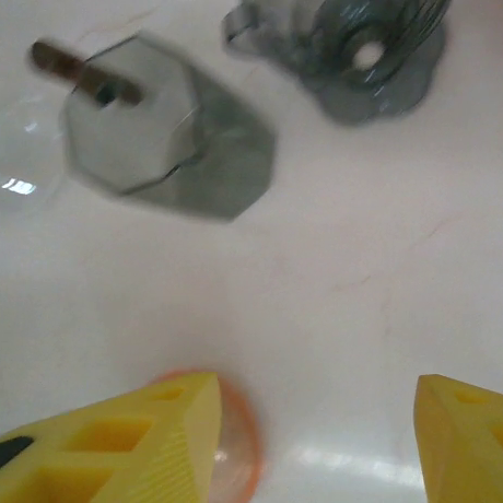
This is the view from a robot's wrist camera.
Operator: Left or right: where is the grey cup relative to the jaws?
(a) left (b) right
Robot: (a)
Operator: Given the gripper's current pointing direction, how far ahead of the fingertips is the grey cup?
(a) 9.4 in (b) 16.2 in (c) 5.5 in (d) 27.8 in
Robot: (c)
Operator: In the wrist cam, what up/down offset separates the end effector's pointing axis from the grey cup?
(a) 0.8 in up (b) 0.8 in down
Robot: (a)
